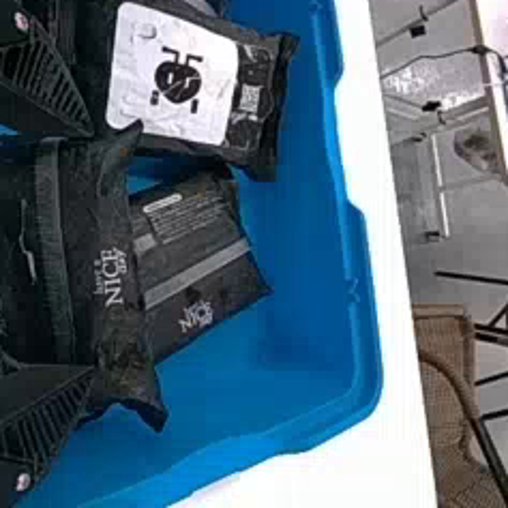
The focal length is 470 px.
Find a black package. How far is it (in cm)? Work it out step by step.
Pixel: (202, 281)
Edges: (167, 185), (212, 326)
Size in the image = √((212 − 167)² + (326 − 185)²) = 148 px
Physical size ≈ 7.8 cm
Distance = focal length × physical size ÷ size in the image = 470 × 7.8 ÷ 148 = 24.8 cm
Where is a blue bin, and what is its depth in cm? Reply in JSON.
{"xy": [273, 384], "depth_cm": 26.9}
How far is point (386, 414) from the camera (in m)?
0.41
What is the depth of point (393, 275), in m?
0.44
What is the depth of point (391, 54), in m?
2.21
